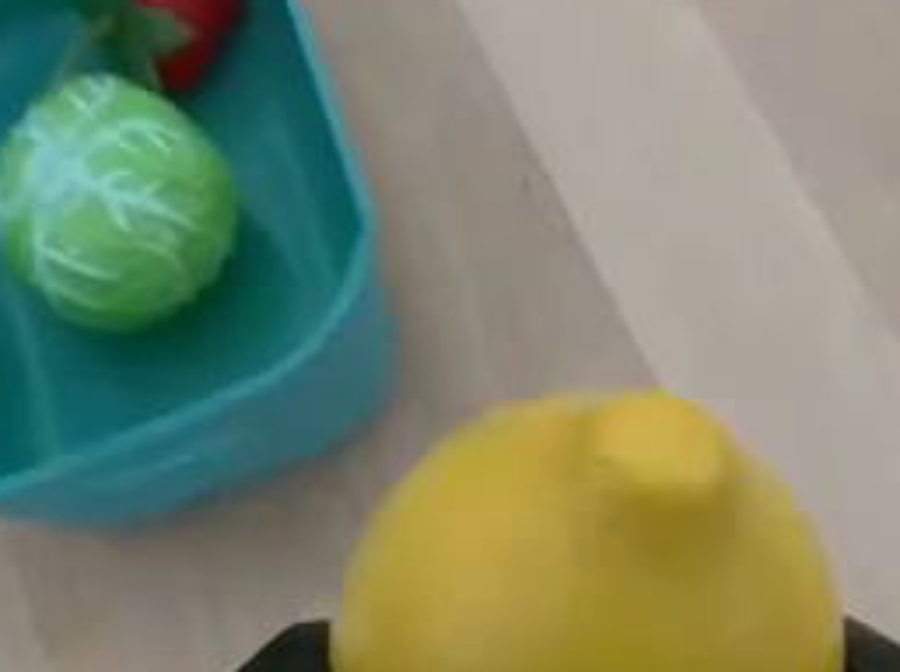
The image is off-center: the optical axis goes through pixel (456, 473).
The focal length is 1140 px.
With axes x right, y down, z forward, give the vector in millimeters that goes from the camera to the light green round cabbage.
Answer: -68, -57, 220
